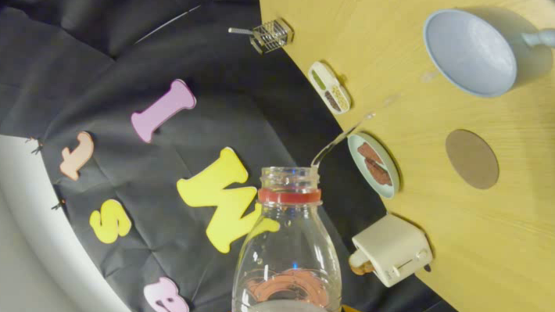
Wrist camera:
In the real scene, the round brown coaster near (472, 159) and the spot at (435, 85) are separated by 135 mm, point to point.
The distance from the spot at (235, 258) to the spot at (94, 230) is 803 mm.
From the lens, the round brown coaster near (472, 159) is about 305 mm away.
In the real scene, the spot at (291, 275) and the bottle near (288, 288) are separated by 7 mm, point to point.
